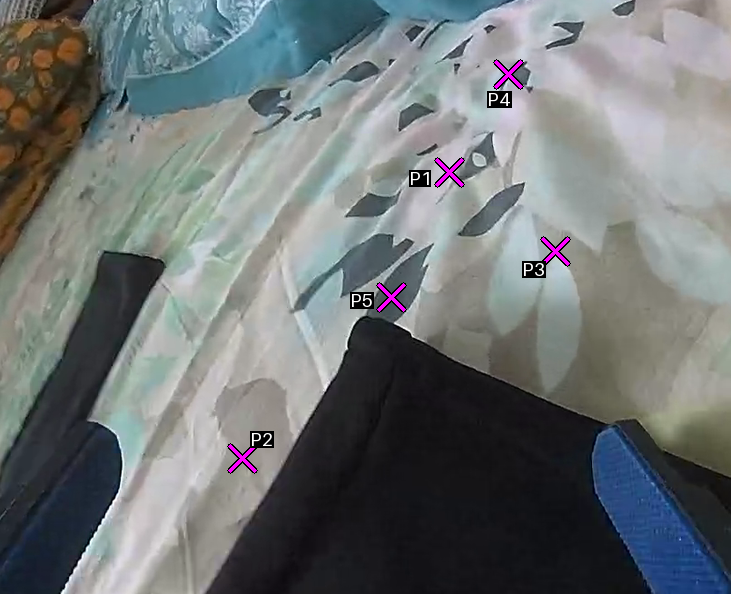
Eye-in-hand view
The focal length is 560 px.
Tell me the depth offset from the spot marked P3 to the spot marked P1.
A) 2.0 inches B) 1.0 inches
A
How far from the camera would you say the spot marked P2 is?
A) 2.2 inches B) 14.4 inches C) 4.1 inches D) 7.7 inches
D
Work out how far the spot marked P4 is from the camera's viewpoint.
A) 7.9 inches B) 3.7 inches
A
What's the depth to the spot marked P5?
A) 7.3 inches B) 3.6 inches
A
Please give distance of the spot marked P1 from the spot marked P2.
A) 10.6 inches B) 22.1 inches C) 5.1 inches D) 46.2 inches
C
